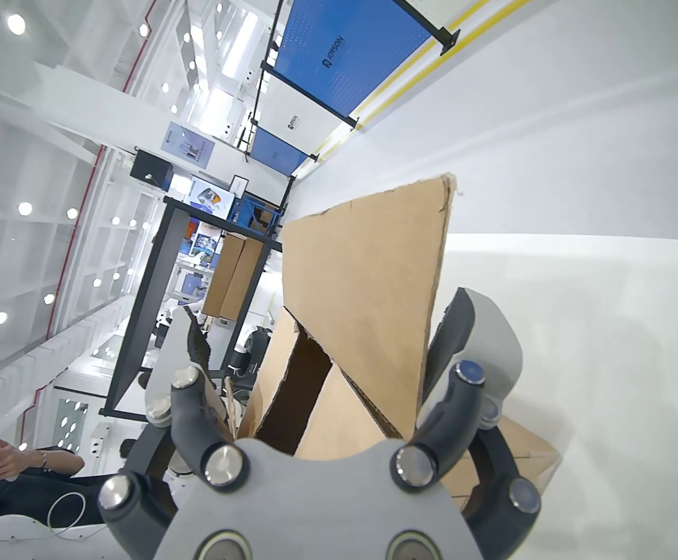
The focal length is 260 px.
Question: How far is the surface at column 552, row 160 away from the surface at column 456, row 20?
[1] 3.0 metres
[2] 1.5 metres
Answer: [2] 1.5 metres

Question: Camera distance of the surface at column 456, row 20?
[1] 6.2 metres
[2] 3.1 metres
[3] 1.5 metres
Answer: [3] 1.5 metres

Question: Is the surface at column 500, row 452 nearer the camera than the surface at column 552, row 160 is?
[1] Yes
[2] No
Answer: [1] Yes

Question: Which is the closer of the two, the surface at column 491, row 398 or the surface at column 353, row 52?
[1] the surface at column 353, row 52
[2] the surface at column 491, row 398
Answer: [2] the surface at column 491, row 398

